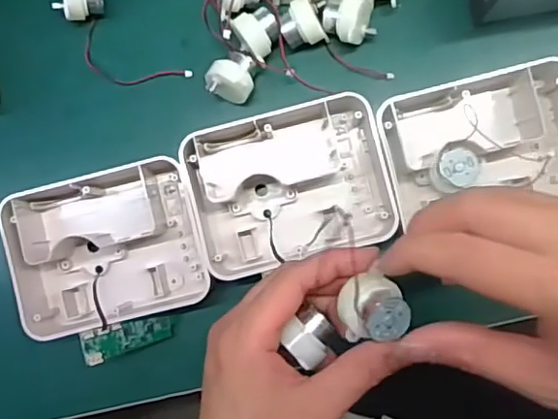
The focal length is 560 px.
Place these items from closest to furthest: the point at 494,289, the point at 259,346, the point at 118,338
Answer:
1. the point at 494,289
2. the point at 259,346
3. the point at 118,338

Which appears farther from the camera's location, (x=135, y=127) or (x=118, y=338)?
(x=135, y=127)

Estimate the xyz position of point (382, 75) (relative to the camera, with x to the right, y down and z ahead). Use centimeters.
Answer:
(7.3, -9.5, 39.9)

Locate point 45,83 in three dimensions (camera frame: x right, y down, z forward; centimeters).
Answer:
(-17.3, -9.3, 41.6)

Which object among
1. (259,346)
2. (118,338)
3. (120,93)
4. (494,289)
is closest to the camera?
(494,289)

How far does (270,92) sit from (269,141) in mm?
35

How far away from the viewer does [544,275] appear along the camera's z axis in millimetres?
206

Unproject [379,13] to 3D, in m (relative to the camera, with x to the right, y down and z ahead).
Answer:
(0.071, -0.139, 0.399)

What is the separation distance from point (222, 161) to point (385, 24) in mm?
151

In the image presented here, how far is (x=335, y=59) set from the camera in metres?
0.40

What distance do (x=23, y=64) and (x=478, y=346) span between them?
0.36 meters

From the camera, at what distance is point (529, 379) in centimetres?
22.6

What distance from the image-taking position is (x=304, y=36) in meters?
0.38

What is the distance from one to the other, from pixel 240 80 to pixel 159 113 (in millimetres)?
75

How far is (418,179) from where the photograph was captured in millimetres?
381

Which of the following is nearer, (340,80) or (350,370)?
(350,370)

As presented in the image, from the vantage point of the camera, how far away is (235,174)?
407 millimetres

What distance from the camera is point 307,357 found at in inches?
11.53

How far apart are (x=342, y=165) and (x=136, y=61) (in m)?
0.17

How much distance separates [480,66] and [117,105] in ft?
0.87

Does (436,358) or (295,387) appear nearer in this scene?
(436,358)

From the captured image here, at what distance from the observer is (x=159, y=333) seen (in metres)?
0.39

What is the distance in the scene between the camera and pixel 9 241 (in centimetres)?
37.2
